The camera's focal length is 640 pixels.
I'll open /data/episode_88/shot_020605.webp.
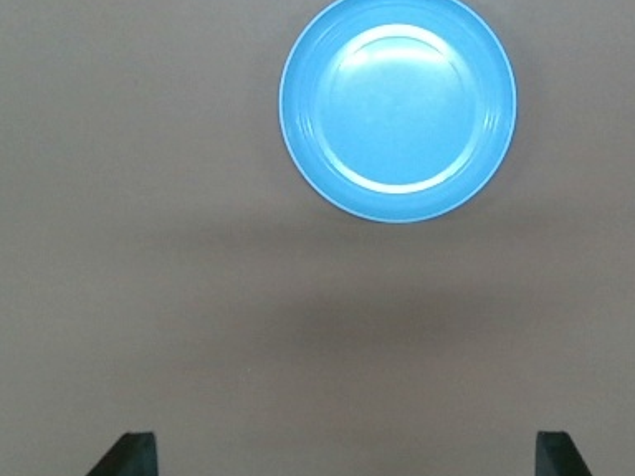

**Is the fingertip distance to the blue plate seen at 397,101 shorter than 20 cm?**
Nope

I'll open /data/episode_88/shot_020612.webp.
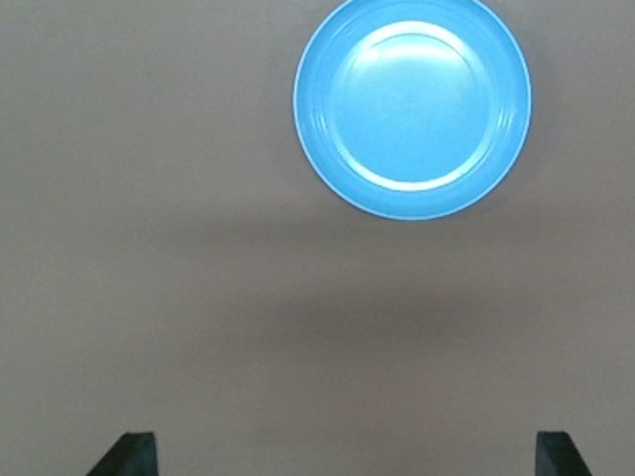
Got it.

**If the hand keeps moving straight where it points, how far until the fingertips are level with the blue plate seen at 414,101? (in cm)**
It's 39.9 cm.

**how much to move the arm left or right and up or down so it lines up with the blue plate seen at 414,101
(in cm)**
Needs 3.1 cm right and 11.6 cm up to point at the blue plate seen at 414,101.

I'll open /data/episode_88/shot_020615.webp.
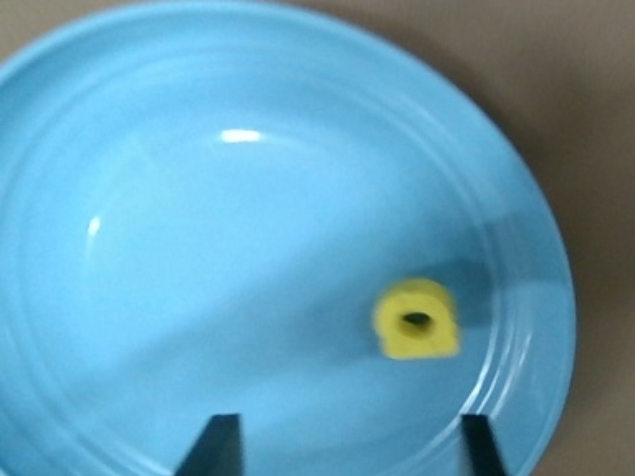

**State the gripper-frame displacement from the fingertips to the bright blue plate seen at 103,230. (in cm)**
8.0 cm left, 5.0 cm up and 4.1 cm forward, gripper frame.

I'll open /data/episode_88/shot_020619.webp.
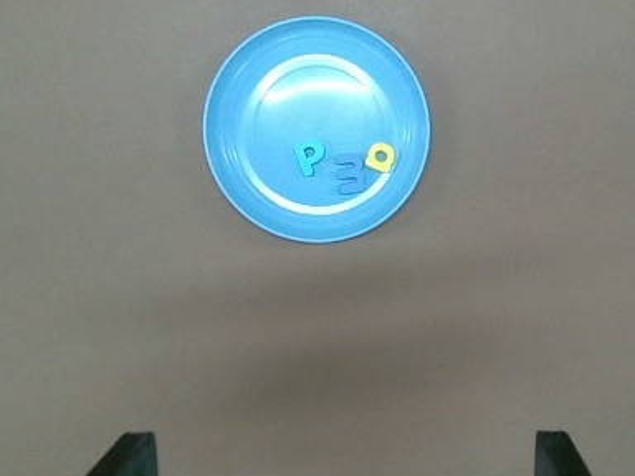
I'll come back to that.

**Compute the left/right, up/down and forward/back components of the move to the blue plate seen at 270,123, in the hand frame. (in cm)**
Roughly 9.7 cm left, 9.8 cm up and 42.2 cm forward.

